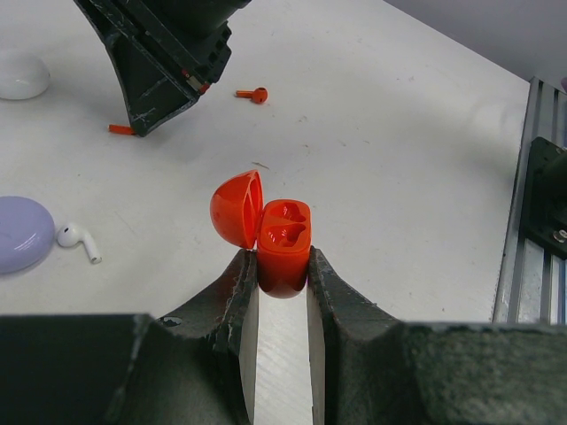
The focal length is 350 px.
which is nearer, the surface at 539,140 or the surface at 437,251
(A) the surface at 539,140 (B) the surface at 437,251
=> B
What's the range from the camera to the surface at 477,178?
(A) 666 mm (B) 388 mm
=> B
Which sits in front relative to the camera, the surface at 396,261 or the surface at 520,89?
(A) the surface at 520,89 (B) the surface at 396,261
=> B
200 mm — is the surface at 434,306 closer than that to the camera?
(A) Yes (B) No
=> B
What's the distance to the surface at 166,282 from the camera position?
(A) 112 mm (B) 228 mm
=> B
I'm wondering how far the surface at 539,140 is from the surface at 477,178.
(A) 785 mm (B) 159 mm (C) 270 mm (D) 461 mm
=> B
